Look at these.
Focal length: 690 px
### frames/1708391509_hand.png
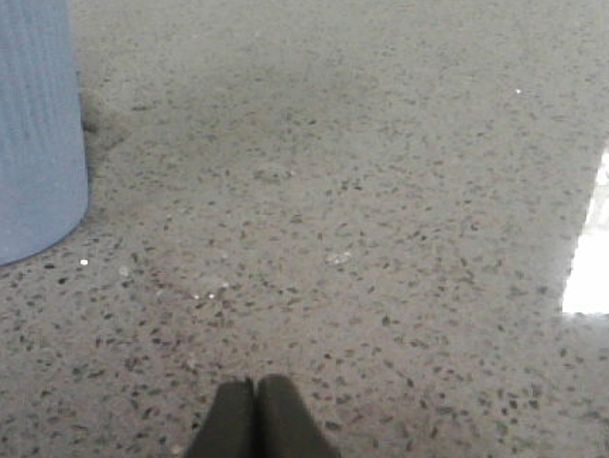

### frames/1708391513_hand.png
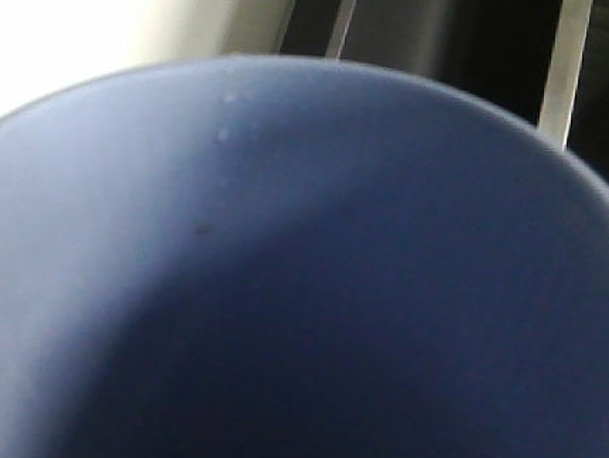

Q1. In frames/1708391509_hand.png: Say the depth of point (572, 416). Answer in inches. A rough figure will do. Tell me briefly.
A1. Roughly 6 inches.

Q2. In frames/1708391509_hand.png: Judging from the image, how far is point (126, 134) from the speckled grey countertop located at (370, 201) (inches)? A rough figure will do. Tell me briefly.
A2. My estimate is 4 inches.

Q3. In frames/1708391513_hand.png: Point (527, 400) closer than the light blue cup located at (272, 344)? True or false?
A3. True

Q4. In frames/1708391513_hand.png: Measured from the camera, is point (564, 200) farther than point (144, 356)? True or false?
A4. False

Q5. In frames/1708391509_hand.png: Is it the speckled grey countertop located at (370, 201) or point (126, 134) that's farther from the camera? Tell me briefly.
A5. That's point (126, 134).

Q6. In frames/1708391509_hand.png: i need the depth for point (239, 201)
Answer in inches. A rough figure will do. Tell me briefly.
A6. 9 inches or so.

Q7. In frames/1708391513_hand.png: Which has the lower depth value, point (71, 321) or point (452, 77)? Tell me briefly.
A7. Should be point (71, 321).

